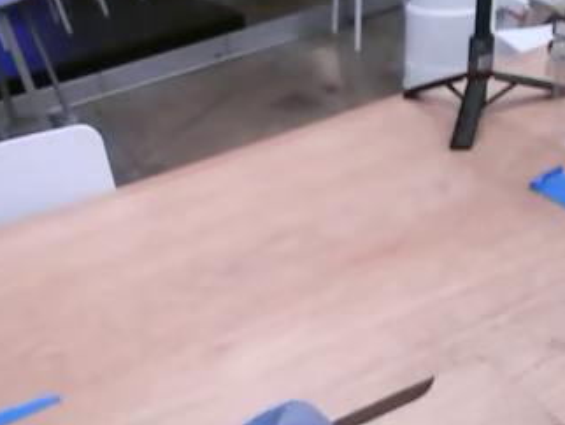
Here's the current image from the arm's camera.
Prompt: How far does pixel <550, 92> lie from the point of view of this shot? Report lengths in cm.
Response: 100.3 centimetres.

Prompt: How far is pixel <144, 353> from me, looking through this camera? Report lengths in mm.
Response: 565 millimetres.

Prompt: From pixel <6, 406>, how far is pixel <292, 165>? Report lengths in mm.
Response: 532 millimetres.

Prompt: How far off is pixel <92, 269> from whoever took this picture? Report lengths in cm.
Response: 70.6 centimetres.

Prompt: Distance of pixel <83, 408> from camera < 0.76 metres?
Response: Yes.

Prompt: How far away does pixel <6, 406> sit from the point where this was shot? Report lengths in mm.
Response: 515 millimetres.

